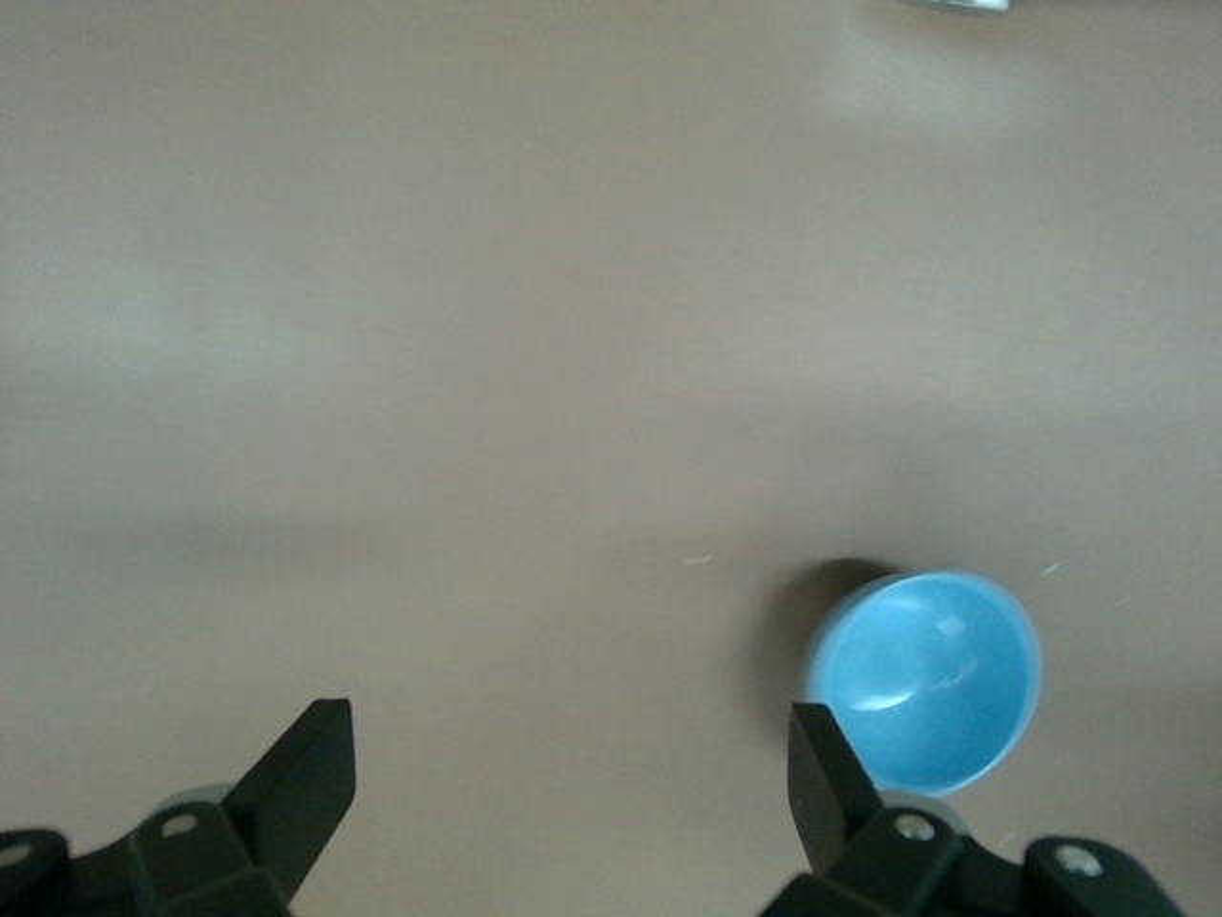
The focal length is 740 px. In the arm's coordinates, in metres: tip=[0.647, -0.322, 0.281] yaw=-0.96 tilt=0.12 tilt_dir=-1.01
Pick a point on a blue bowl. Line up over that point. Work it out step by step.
Blue bowl: pixel (923, 663)
Spot straight below the gripper: (546, 529)
Offset right in the image ~ 0.227 m
Offset up in the image ~ -0.089 m
Image right, in the arm's axes = (cos(yaw), sin(yaw)) = (cos(-0.96), sin(-0.96)) = (0.574, -0.819)
Image up, in the arm's axes = (-sin(yaw), cos(yaw)) = (0.819, 0.574)
Move = offset right * image right + offset up * image up = 0.227 * (0.574, -0.819) + (-0.089) * (0.819, 0.574) = (0.057, -0.237) m
Target = tip + move = (0.647, -0.322) + (0.057, -0.237) = (0.704, -0.559) m
Distance to move = sqrt(0.057**2 + (-0.237)**2) = 0.244 m
Lined up to begin with (within 0.02 m)? 0.244 >= 0.02, so no
